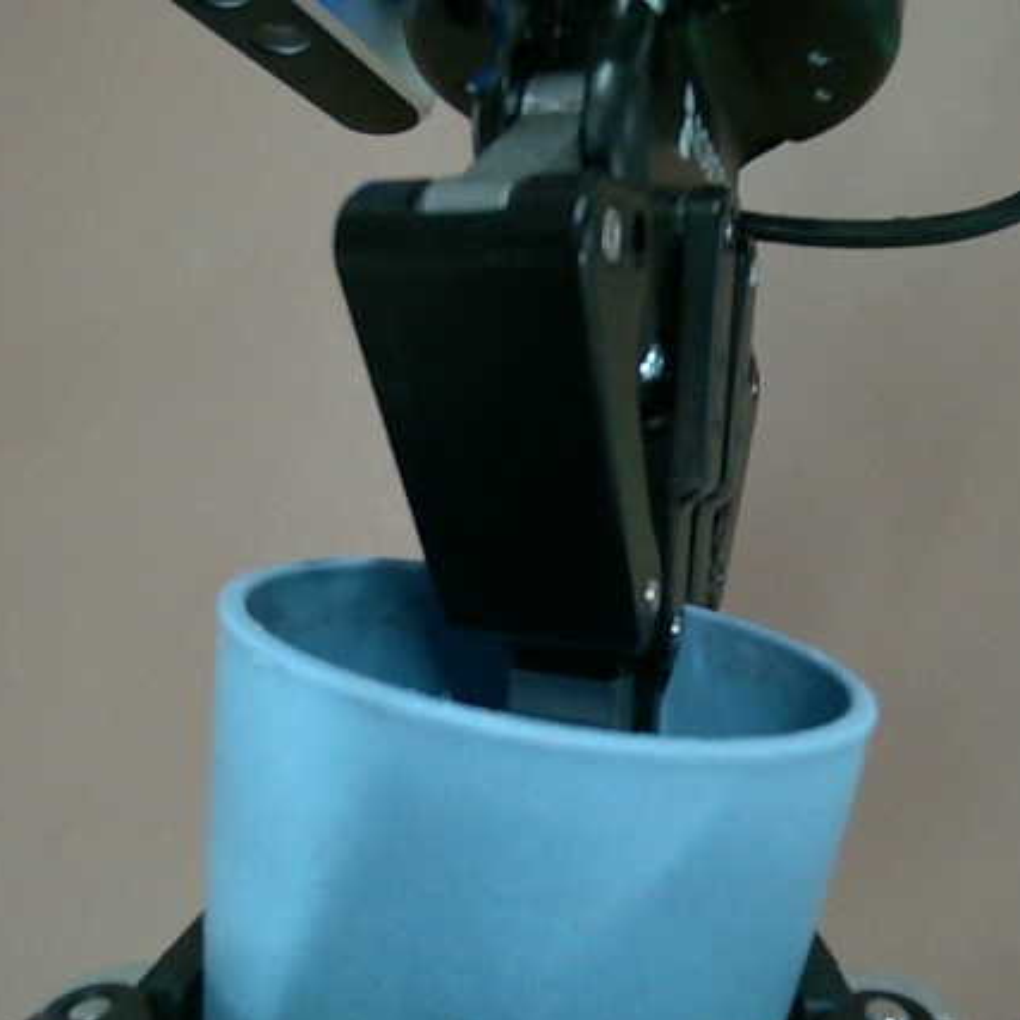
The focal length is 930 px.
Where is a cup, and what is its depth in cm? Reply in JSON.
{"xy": [498, 925], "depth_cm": 8.6}
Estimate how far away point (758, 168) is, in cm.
61.1
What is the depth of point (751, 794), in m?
0.09
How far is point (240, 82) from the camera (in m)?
0.58
